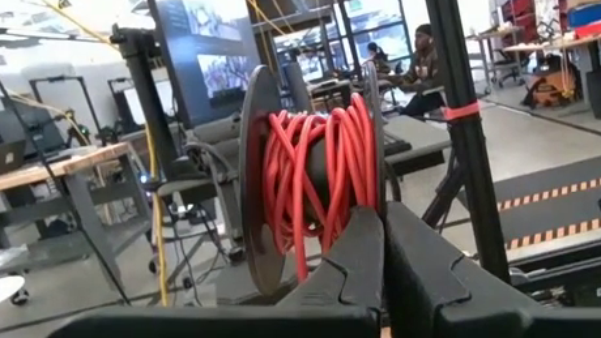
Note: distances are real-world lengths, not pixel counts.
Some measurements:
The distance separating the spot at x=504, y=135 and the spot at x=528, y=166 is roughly 1.23 metres.
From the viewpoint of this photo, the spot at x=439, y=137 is 1.14 metres away.
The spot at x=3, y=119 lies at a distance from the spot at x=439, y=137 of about 4.22 metres.
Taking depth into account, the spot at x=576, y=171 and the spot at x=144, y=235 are 3.48 metres apart.
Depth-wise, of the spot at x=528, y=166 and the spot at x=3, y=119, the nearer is the spot at x=528, y=166.
